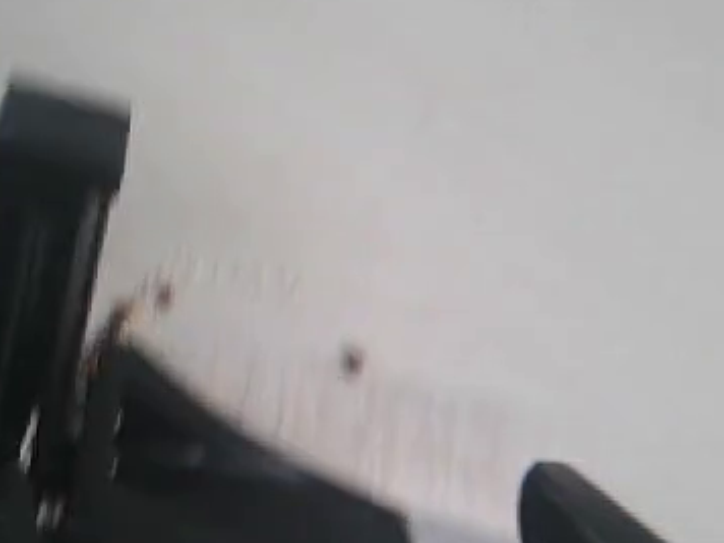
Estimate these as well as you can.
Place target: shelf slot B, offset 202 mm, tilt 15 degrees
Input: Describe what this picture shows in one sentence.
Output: A blurry close view shows dark gripper-like parts along the left and bottom edges, in front of a pale surface with a couple of small dark specks and faint streaks.
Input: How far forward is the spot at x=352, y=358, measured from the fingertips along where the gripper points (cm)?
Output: 26.1 centimeters.
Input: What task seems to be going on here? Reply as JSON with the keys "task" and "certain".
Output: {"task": "unclear; possibly working near small specks on a pale surface", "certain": false}
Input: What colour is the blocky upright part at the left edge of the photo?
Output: Black
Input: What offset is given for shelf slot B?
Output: 202 mm
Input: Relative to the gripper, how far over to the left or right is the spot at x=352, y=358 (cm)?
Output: 3.4 centimeters right.
